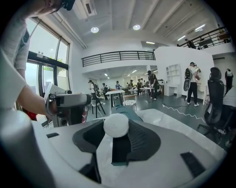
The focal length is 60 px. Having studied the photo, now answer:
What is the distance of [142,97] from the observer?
10.887 feet

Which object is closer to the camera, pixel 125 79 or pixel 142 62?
pixel 142 62

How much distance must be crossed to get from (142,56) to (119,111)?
5075 millimetres

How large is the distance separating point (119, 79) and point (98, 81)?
2.356 m

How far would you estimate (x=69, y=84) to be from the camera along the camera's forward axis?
8.677 feet

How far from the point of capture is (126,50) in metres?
3.735

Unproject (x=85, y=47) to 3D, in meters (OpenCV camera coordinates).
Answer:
(-2.642, -3.739, 3.455)

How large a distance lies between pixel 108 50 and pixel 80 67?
2.523 meters

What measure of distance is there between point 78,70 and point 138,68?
497.4 centimetres

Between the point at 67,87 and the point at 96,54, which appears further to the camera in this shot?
the point at 96,54

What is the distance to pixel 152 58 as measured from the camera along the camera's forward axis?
12.752 feet

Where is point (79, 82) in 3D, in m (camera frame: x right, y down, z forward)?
(-2.633, -0.725, 3.319)

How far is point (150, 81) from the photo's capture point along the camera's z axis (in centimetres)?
260.7

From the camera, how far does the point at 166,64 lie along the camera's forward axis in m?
2.700

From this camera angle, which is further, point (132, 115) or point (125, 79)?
point (125, 79)

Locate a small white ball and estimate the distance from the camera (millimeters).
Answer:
(116,125), 104 millimeters

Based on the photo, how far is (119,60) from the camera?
3.745 metres

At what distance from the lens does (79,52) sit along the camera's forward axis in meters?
3.183
